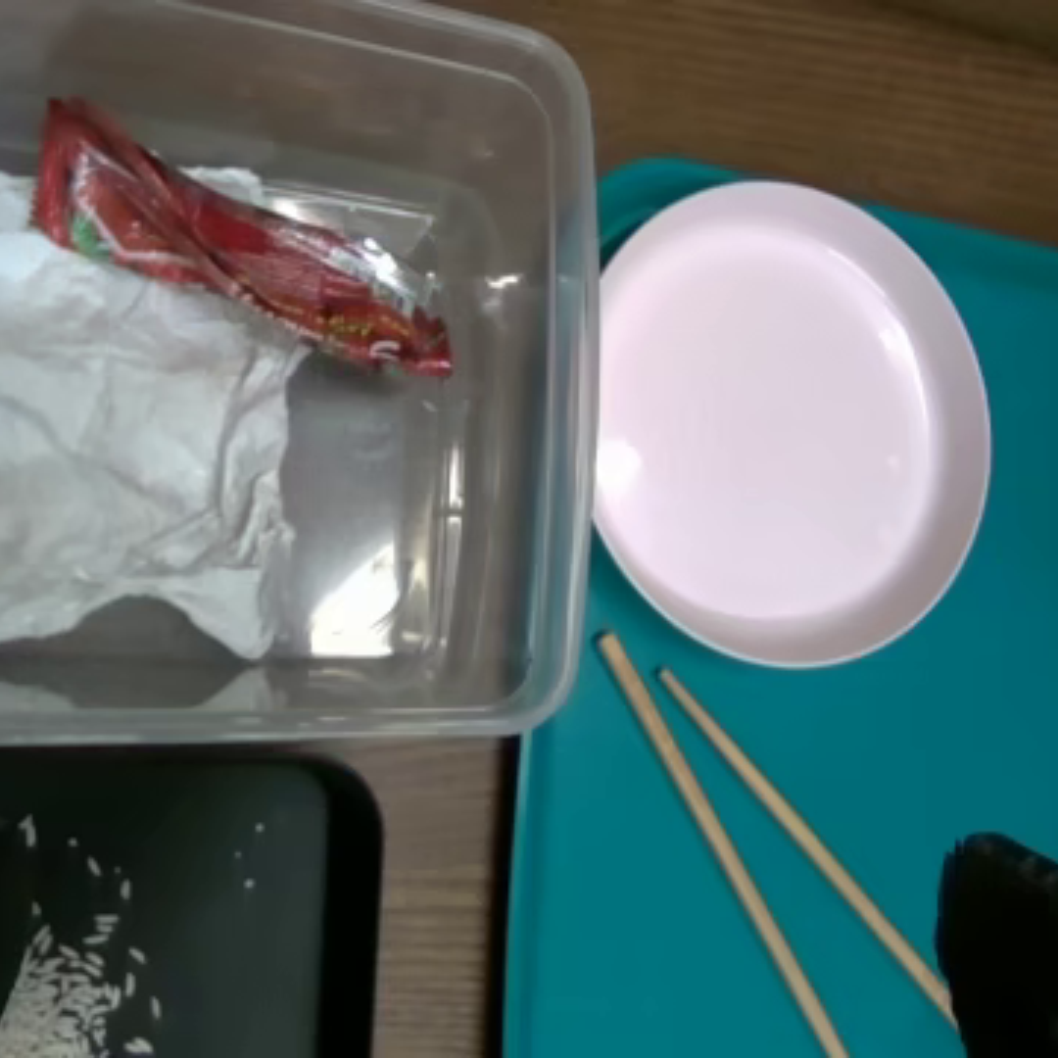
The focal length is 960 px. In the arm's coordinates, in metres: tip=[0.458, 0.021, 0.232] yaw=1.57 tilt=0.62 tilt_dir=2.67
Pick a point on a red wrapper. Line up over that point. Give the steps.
Red wrapper: pixel (121, 207)
Where the gripper would land: (288, 713)
Gap right in the image ≈ -0.050 m
Gap up in the image ≈ 0.146 m
Image right, in the arm's axes = (cos(yaw), sin(yaw)) = (cos(1.57), sin(1.57)) = (0.001, 1.000)
Image up, in the arm's axes = (-sin(yaw), cos(yaw)) = (-1.000, 0.001)
Move = gap right × image right + gap up × image up = -0.050 × (0.001, 1.000) + 0.146 × (-1.000, 0.001) = (-0.146, -0.050) m
Target = tip + move = (0.458, 0.021) + (-0.146, -0.050) = (0.312, -0.029) m
Length of the move = √((-0.146)² + (-0.050)²) = 0.154 m
Lined up before the move (within 0.02 m)? 0.154 ≥ 0.02, so no
